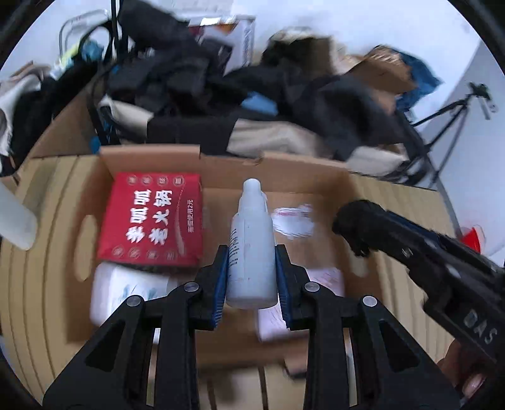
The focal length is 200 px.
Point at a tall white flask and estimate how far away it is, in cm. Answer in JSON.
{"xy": [251, 288], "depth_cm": 8.7}
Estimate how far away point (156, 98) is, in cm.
30.8
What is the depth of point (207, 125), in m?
0.302
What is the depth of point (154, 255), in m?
0.157
